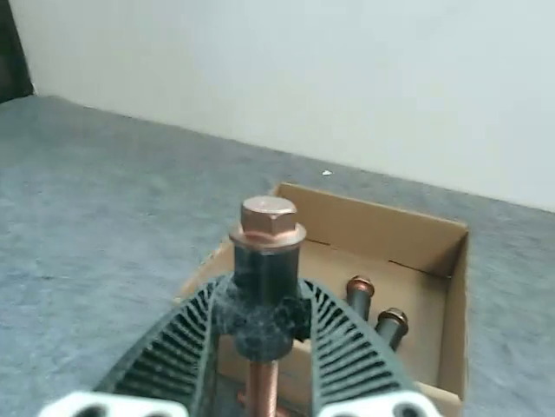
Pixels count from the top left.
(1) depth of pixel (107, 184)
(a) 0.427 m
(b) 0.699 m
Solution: (a)
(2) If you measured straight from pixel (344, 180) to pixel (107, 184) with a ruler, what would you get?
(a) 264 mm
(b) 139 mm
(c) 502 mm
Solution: (a)
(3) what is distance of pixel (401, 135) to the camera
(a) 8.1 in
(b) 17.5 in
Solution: (b)
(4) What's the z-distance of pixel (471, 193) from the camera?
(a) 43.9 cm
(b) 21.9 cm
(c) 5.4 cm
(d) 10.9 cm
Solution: (a)
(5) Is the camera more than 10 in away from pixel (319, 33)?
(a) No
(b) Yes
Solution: (b)
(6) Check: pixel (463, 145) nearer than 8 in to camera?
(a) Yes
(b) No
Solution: (b)
